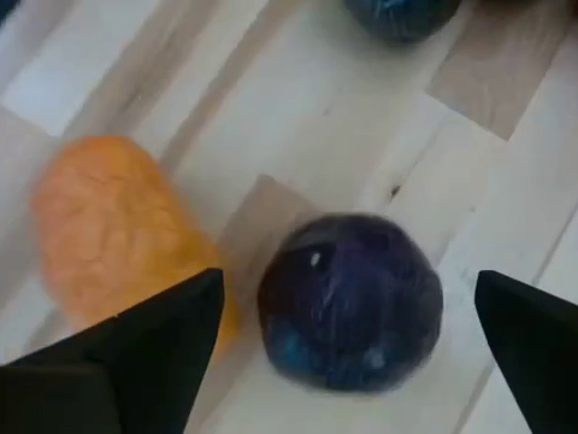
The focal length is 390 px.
**With x counting up from the image's left edge, would assigning the orange oblong fruit at (123,246)'s x to the dark purple rounded fruit at (349,303) by mistake give an x that is too large or too small?**
too small

**Scanning the picture right to left like Arabic text, which would you reach first, the orange oblong fruit at (123,246) or the dark purple rounded fruit at (349,303)?**
the dark purple rounded fruit

